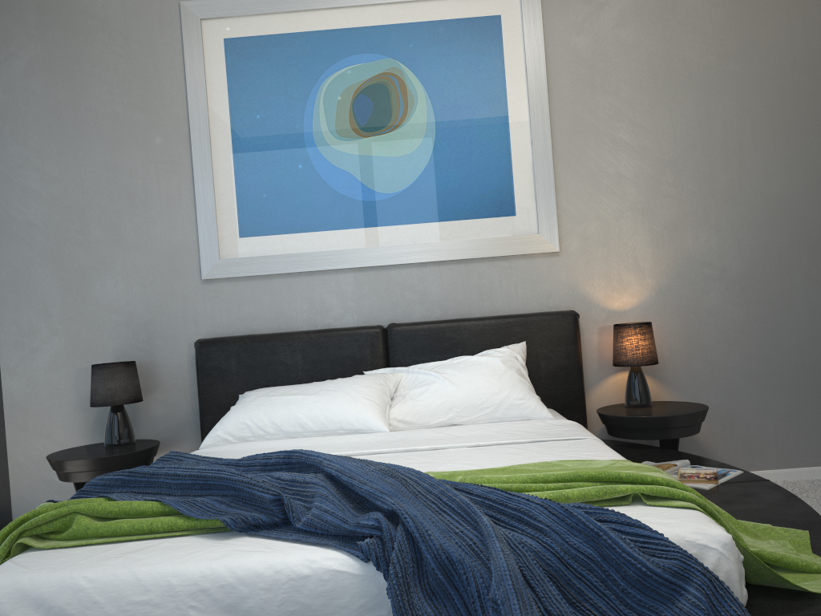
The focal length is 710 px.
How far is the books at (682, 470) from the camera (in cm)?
267.2
